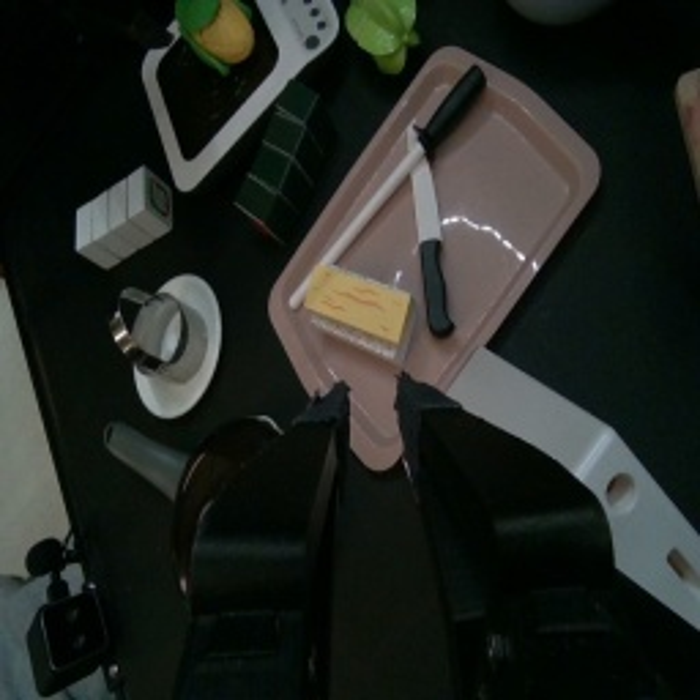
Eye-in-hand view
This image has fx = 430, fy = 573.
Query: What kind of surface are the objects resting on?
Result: They are resting on a dark, black tabletop.
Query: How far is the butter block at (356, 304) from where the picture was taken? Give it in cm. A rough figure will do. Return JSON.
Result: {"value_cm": 30}
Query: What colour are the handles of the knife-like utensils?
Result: The handles are black.
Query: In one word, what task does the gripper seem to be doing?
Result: Grasping
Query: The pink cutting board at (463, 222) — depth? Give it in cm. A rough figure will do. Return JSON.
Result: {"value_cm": 32}
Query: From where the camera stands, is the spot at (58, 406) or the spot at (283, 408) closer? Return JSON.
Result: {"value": "spot at (283, 408)"}
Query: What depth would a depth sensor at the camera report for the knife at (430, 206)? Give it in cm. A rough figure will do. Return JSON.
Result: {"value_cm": 32}
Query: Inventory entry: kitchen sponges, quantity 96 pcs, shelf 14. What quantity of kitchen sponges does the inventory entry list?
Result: 96 pcs
